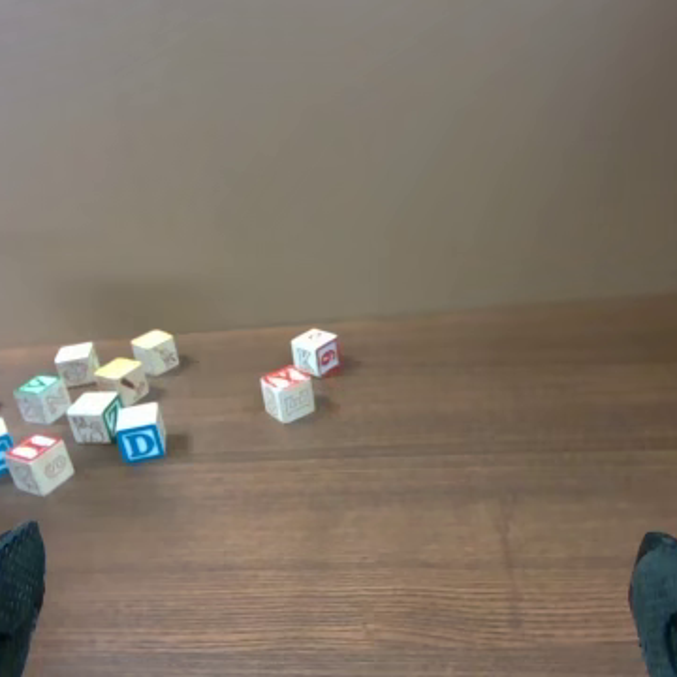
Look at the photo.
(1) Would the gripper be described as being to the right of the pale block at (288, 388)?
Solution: yep
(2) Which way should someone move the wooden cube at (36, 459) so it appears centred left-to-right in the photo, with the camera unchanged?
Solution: right
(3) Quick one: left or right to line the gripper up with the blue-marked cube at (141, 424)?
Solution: left
